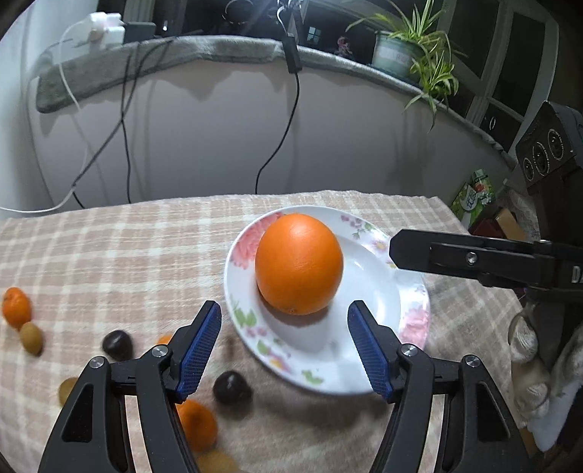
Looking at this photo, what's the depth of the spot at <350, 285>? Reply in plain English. Around 21.3 cm.
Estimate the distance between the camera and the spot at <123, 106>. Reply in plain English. It's about 26.0 cm away.
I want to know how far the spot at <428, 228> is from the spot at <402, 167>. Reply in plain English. Somewhere around 26.8 cm.
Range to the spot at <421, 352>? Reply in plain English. 6.9 cm, roughly.
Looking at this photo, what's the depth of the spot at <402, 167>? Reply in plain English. Maybe 53.7 cm.
